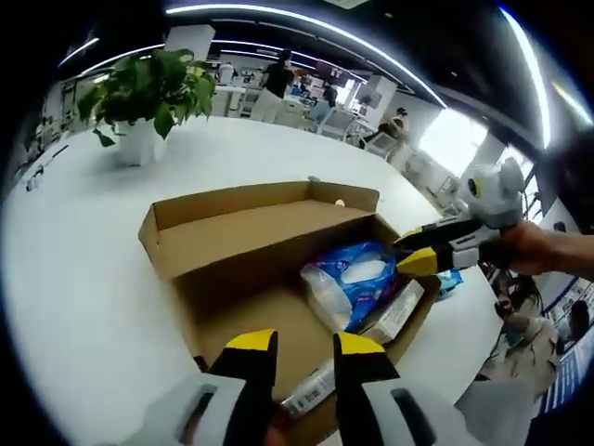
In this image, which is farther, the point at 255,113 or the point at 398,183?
the point at 255,113

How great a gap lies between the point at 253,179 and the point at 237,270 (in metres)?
0.301

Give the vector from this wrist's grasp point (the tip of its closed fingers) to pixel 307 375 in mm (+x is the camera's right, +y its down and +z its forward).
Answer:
(4, 94, 51)

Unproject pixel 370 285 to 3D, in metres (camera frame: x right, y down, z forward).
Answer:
(0.078, 0.053, 0.224)

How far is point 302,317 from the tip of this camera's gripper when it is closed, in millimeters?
112

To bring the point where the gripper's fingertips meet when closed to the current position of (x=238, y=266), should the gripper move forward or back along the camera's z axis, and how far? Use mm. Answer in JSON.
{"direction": "forward", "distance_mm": 44}

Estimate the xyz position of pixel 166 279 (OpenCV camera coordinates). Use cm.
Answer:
(-10.0, 2.7, 11.3)

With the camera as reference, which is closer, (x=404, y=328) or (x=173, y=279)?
(x=173, y=279)

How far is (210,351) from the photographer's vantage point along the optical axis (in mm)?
161

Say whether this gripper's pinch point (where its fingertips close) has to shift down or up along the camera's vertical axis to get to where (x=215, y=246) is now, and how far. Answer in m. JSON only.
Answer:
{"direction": "up", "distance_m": 0.046}

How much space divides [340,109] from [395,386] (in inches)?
104.79

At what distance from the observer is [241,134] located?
2.040 ft

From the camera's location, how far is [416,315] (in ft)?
0.674

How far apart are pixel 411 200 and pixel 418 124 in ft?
15.810

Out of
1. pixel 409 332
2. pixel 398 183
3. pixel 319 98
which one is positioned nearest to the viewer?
pixel 409 332

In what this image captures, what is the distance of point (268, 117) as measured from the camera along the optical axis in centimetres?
224.4

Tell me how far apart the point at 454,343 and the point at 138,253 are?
0.569 m

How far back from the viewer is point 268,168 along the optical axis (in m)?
0.478

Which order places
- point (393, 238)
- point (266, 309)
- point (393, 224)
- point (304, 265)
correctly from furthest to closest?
point (393, 224) → point (393, 238) → point (304, 265) → point (266, 309)

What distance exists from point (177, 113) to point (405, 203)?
2.458 feet

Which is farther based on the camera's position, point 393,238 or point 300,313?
point 393,238

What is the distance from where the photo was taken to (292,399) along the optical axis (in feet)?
0.437

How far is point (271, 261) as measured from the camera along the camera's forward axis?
19.8 centimetres

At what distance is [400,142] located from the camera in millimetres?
2312

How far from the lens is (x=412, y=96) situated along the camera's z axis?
3.644m

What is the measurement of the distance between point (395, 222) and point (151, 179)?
0.621m

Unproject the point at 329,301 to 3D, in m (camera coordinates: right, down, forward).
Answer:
(0.027, 0.071, 0.223)
